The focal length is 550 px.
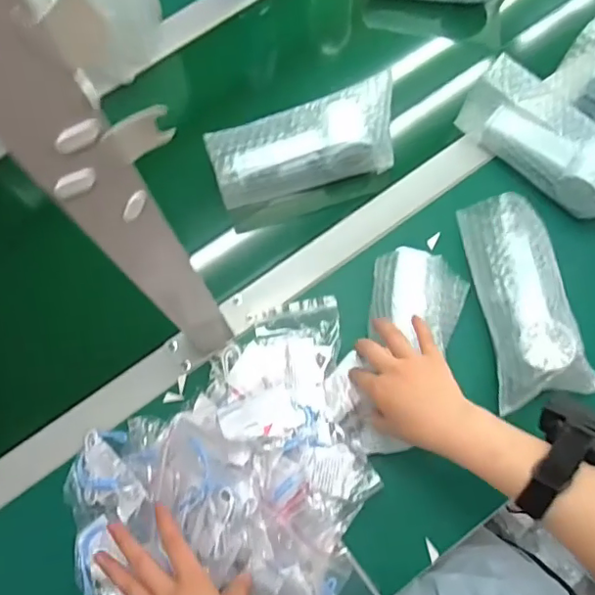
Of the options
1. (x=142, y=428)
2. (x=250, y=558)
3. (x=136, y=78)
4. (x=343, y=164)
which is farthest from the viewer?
(x=136, y=78)

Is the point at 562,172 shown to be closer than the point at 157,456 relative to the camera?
No

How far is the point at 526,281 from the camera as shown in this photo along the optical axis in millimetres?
549

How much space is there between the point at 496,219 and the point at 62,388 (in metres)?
0.53

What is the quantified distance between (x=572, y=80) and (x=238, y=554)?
24.89 inches

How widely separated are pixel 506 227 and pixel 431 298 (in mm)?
102

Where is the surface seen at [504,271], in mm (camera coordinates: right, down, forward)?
(204, -24, 542)

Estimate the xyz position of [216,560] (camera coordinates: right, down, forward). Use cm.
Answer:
(-7.2, 23.7, 48.7)

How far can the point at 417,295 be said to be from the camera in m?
0.56

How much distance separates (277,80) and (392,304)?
0.52 m

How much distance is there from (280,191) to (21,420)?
1.278 feet

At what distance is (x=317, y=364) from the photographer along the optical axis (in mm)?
555

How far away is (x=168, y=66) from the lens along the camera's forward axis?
2.410 ft

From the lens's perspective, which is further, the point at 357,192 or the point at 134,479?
the point at 357,192

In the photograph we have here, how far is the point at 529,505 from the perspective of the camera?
0.39 metres

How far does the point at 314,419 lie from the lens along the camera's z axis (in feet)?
1.76

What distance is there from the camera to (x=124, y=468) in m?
0.53

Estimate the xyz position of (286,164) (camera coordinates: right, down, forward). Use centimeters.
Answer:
(-1.1, -14.2, 61.1)

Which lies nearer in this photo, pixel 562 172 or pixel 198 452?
pixel 198 452

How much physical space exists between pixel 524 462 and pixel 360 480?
0.541ft

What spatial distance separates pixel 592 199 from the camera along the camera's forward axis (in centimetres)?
58.0

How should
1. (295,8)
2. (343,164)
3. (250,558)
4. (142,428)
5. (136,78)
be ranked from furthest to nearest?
(295,8) > (136,78) > (343,164) > (142,428) > (250,558)

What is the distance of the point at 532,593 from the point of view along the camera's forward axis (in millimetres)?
437
